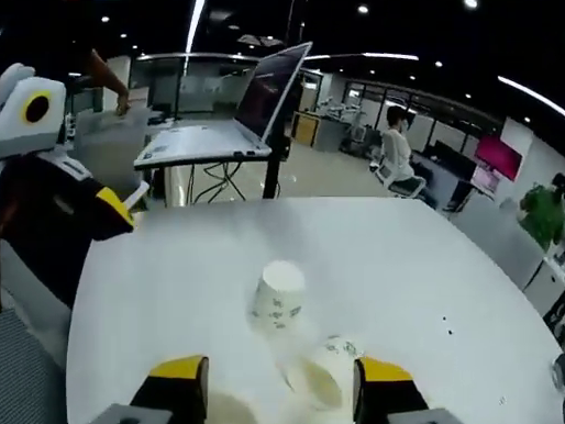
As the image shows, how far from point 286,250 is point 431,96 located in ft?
16.716

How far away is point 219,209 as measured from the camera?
0.531 m

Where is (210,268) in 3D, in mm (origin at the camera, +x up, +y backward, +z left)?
(-91, -358, 118)

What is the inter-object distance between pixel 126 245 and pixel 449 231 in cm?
101.8

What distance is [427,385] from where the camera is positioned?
8.49 inches

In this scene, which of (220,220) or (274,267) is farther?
(220,220)

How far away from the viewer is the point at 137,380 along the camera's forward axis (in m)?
0.170

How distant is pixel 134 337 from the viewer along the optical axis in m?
0.218

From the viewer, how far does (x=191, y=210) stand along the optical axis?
0.508 m

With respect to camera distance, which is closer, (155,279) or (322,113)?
(155,279)

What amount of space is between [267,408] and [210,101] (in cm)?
582.7

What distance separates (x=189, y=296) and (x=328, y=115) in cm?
515.4

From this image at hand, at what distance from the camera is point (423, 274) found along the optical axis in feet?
1.498

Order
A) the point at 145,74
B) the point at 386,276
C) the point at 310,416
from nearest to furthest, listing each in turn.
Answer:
1. the point at 310,416
2. the point at 386,276
3. the point at 145,74

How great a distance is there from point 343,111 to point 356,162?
121.1cm

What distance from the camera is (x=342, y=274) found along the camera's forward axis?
40.7 centimetres

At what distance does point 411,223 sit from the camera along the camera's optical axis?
2.281 feet

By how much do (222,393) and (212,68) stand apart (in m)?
5.956

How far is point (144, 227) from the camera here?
421 mm

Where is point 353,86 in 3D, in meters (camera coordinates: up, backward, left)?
(3.170, -4.953, -1.719)

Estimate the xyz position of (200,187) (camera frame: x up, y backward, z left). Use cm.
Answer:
(27.3, -229.6, 84.1)

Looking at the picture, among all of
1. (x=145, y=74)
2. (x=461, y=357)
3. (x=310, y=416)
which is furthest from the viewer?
(x=145, y=74)

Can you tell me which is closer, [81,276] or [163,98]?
[81,276]
